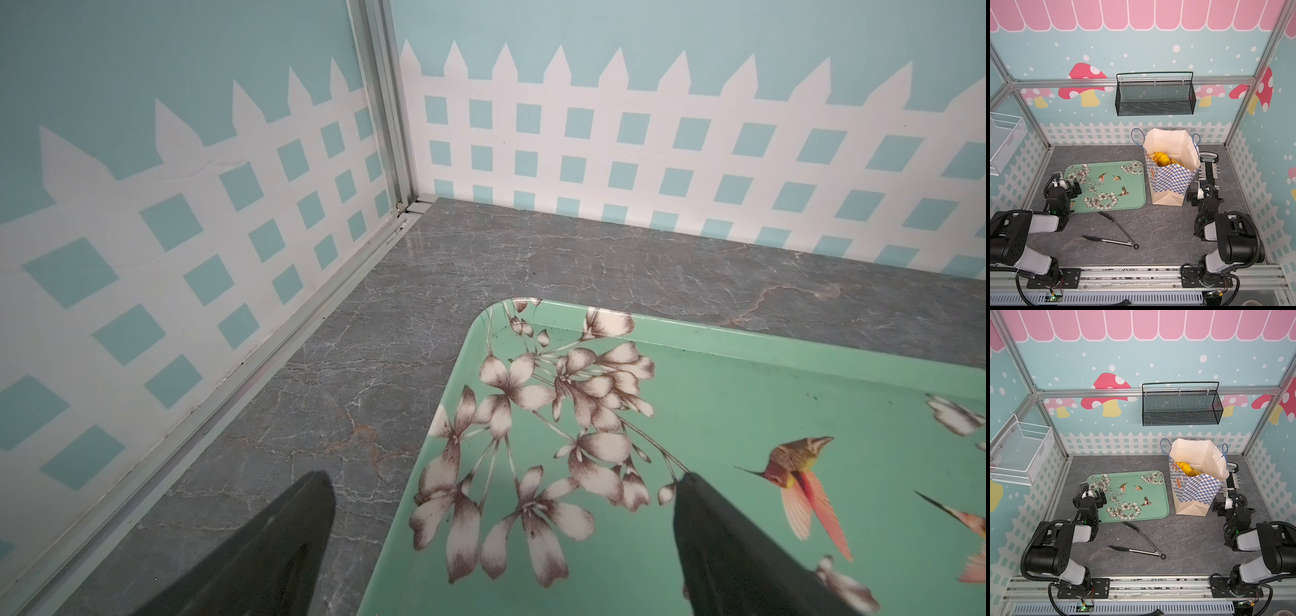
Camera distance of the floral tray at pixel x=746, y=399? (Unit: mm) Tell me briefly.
Around 232 millimetres.
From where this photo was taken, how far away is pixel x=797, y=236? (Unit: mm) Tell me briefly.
The camera is 394 millimetres from pixel x=797, y=236.
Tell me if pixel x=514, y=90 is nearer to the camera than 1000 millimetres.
yes
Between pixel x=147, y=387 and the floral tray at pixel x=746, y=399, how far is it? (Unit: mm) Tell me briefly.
It comes to 427 millimetres.
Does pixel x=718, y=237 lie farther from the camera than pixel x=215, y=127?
yes
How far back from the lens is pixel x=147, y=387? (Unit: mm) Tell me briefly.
254 millimetres or so.
